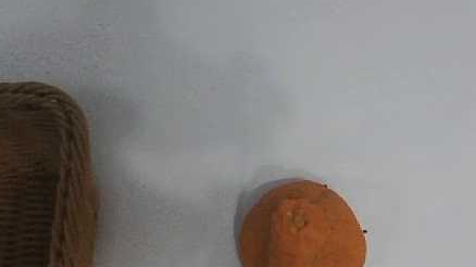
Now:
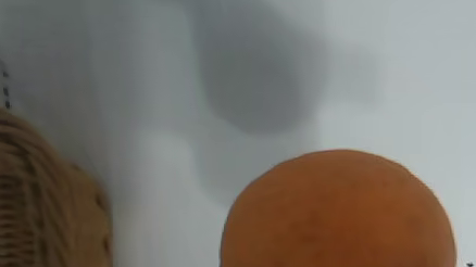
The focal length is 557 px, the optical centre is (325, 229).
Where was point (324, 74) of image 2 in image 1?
[251, 101]
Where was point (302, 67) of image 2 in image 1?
[235, 97]
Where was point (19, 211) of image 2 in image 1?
[2, 203]
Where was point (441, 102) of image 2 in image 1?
[332, 117]
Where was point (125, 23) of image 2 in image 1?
[106, 71]
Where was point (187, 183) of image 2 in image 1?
[145, 180]
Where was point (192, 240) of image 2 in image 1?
[146, 223]
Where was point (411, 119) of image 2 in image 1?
[312, 129]
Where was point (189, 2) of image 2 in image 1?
[155, 58]
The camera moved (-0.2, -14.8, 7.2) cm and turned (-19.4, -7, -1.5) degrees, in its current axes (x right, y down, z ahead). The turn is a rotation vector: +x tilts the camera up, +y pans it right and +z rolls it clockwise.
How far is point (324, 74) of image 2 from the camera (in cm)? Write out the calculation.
Match in image 1: (251, 101)
Lens distortion: small
Without the rotation = (251, 101) rotated by (19.4, 7, 1.5) degrees = (321, -123)
Shift in y = -123 - 74 = -197 px
Pixels from centre = -123 - 229 = -352 px
Depth = (focal length * move down - pixels from centre * move ahead) / shift = (557 * (-14.8) - (-352) * 7.2) / (-197) = (-8243.6 - (-2534.4)) / (-197) = -5709.2 / (-197) = 29.0 cm
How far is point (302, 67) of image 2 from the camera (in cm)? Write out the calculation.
Match in image 1: (235, 97)
Lens distortion: small
Without the rotation = (235, 97) rotated by (19.4, 7, 1.5) degrees = (303, -128)
Shift in y = -128 - 67 = -195 px
Pixels from centre = -128 - 229 = -357 px
Depth = (focal length * move down - pixels from centre * move ahead) / shift = (557 * (-14.8) - (-357) * 7.2) / (-195) = (-8243.6 - (-2570.4)) / (-195) = -5673.2 / (-195) = 29.1 cm
